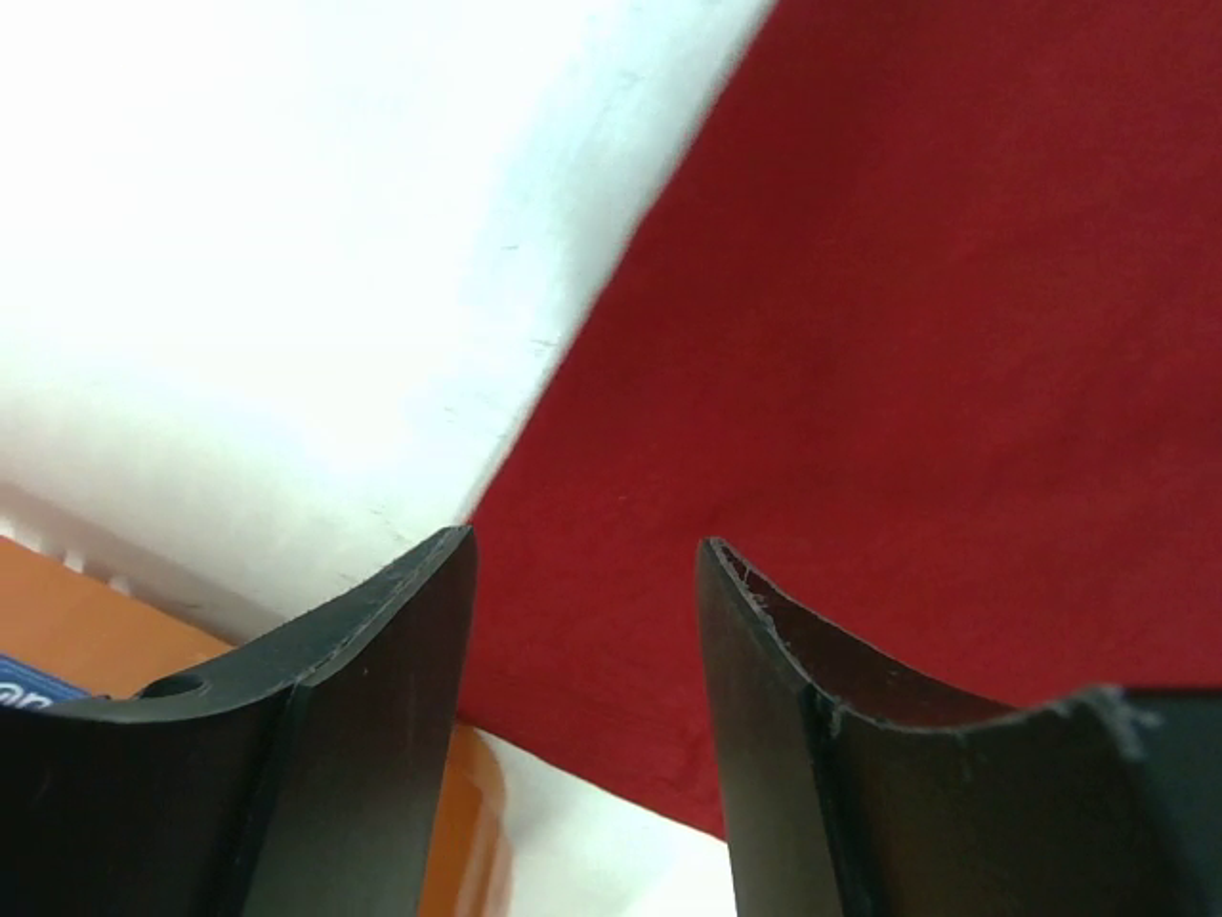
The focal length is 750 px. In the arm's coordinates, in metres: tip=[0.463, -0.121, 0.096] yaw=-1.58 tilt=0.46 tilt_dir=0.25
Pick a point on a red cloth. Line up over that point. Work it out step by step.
Red cloth: at (917, 325)
Spot straight below the gripper: (629, 406)
Error right in the image ≈ 0.078 m
Error up in the image ≈ 0.028 m
Image right, in the arm's axes = (cos(yaw), sin(yaw)) = (cos(-1.58), sin(-1.58)) = (-0.009, -1.000)
Image up, in the arm's axes = (-sin(yaw), cos(yaw)) = (1.000, -0.009)
Move = error right × image right + error up × image up = 0.078 × (-0.009, -1.000) + 0.028 × (1.000, -0.009) = (0.027, -0.078) m
New position = tip + move = (0.463, -0.121) + (0.027, -0.078) = (0.490, -0.199) m
Distance to move = √(0.027² + (-0.078)²) = 0.083 m
Lined up before moving (within 0.02 m)? 0.083 ≥ 0.02, so no
